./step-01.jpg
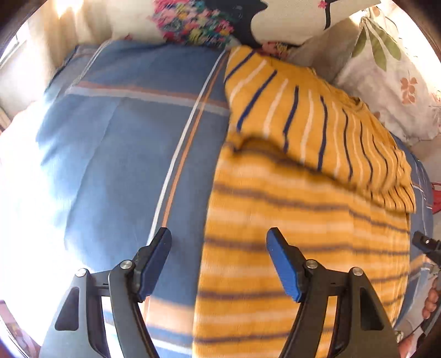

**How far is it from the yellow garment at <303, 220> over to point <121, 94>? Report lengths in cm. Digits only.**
22.6

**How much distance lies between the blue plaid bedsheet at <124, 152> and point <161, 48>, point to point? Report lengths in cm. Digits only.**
17.9

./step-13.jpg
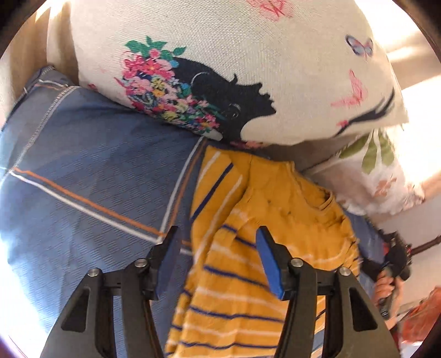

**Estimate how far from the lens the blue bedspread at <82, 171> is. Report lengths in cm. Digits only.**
14.2

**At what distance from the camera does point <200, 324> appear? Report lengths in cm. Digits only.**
13.6

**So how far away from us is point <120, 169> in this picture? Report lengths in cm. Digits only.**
16.5

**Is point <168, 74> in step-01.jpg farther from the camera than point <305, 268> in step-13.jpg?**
Yep.

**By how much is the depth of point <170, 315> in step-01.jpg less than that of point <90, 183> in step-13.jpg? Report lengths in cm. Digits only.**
4.6

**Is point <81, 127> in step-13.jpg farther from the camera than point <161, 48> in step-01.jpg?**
Nope.

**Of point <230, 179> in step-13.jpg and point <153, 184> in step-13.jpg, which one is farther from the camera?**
point <230, 179> in step-13.jpg

